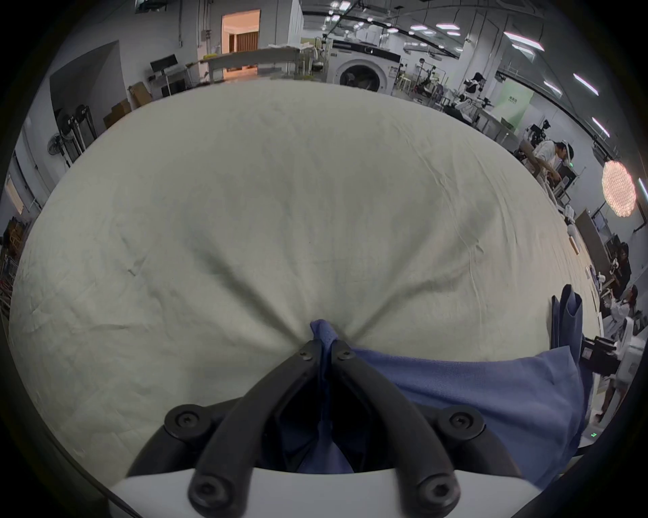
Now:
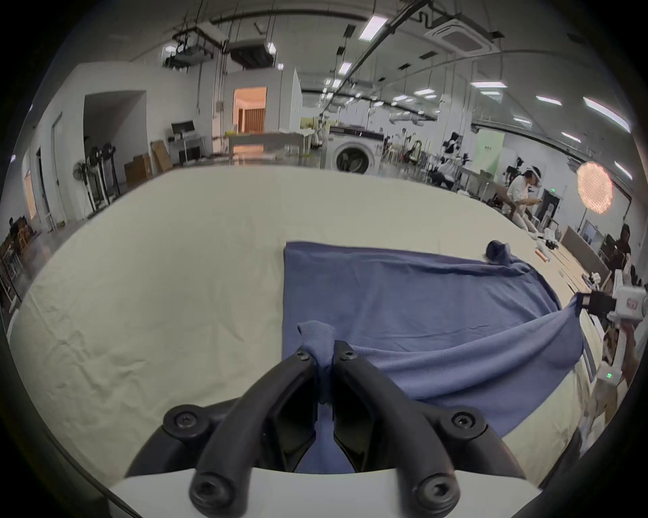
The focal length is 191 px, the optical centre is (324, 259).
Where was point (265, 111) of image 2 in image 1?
[259, 34]
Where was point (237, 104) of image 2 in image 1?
[227, 30]
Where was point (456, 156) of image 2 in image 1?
[477, 97]
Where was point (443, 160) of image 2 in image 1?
[463, 98]
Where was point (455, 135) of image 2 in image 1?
[478, 75]
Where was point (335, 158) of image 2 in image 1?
[338, 76]
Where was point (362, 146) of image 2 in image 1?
[372, 65]
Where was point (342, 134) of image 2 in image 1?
[348, 50]
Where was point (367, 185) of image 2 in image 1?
[382, 102]
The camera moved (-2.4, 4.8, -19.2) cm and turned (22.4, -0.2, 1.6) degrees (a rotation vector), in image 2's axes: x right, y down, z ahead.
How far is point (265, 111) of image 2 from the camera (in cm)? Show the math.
Match in image 1: (259, 34)
Lens distortion: too large to triangulate
Depth ~ 495.2 cm
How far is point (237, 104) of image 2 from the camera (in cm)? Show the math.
Match in image 1: (227, 30)
Lens distortion: too large to triangulate
Depth ~ 465.9 cm
